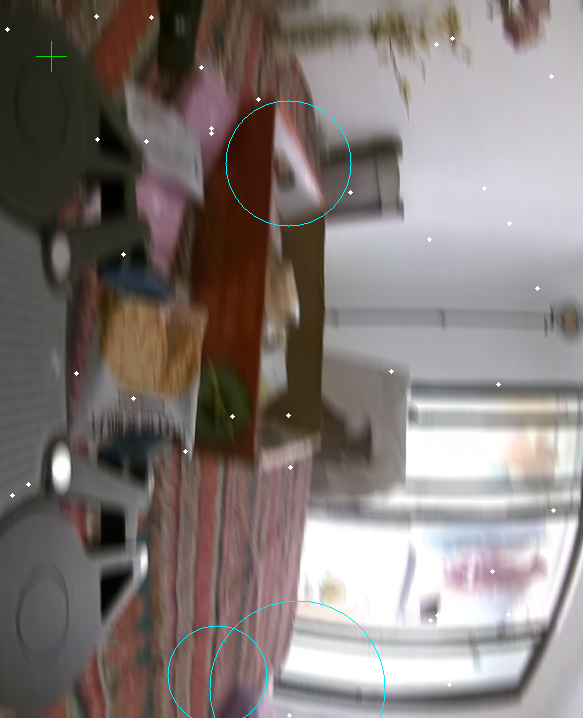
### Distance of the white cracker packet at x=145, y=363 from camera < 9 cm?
No.

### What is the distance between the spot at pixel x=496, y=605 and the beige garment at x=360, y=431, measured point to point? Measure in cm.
254.0

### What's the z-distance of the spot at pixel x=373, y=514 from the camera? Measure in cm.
198.9

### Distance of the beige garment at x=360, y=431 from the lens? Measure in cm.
122.8

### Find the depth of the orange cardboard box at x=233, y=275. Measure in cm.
25.6

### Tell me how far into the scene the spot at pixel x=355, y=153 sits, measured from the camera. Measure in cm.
91.8

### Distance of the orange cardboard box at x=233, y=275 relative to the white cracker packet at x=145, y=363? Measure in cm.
14.7

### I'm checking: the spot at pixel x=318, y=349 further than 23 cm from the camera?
Yes.

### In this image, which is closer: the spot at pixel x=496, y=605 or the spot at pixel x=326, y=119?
spot at pixel x=326, y=119

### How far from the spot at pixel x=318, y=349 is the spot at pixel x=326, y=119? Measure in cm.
74.3

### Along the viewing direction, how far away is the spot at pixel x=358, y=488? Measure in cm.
115.5

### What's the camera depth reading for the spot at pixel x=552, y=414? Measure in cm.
176.2

